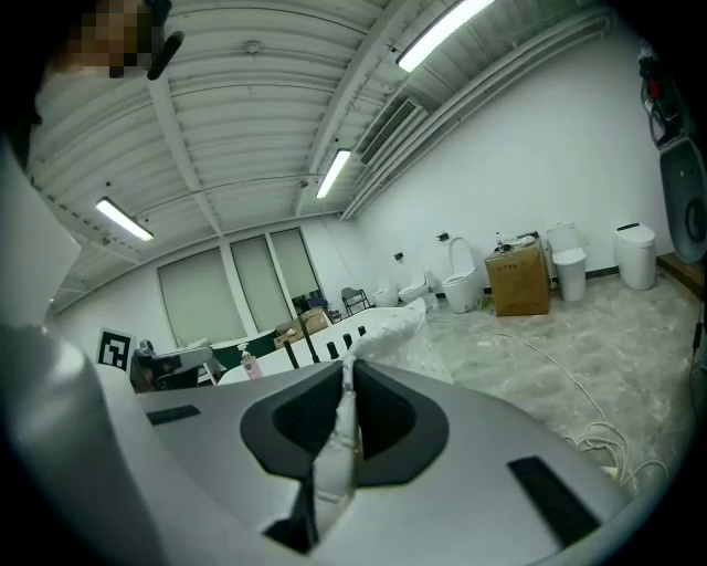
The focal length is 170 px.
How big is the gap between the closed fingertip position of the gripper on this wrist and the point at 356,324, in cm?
157.8

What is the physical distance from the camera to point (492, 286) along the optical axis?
4.895 feet

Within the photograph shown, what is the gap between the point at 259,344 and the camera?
101.00 inches

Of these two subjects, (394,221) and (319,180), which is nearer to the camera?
(319,180)

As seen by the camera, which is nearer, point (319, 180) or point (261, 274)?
point (319, 180)

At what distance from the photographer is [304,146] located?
1981 millimetres

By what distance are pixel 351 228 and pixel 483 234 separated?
322.7 centimetres

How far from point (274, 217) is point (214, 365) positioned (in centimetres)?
333.4

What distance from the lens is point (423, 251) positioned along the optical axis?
3072mm

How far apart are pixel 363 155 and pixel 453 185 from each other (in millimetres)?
1500

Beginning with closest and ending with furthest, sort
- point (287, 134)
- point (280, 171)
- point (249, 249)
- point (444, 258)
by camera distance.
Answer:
point (287, 134)
point (280, 171)
point (444, 258)
point (249, 249)

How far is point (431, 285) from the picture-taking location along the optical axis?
110.27 inches

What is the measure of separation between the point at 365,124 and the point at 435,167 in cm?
130.4

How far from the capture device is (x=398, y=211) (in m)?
3.266

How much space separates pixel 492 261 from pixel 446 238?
127.9cm

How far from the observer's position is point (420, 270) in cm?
289.9

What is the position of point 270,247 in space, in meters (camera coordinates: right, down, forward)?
(-1.870, -0.706, 3.498)

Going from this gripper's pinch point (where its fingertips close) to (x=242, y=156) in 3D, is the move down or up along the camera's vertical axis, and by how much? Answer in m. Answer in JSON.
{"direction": "up", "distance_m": 1.666}

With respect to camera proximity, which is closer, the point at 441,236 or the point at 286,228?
the point at 441,236

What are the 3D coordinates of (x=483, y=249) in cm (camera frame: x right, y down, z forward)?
(197.2, -44.0, 212.5)

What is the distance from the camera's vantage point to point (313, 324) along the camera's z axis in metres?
2.216

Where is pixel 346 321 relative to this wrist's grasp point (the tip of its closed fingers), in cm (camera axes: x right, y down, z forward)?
(-6.1, 38.2, 154.9)

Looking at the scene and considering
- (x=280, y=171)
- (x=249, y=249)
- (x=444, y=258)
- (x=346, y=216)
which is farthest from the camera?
(x=346, y=216)

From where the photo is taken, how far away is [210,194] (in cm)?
196.7

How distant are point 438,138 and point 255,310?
4.637 m

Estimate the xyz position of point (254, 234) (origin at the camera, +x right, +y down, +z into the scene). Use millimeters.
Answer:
(-2233, -987, 3400)

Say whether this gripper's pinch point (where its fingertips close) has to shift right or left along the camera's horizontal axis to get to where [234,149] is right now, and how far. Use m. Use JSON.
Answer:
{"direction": "left", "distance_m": 1.467}
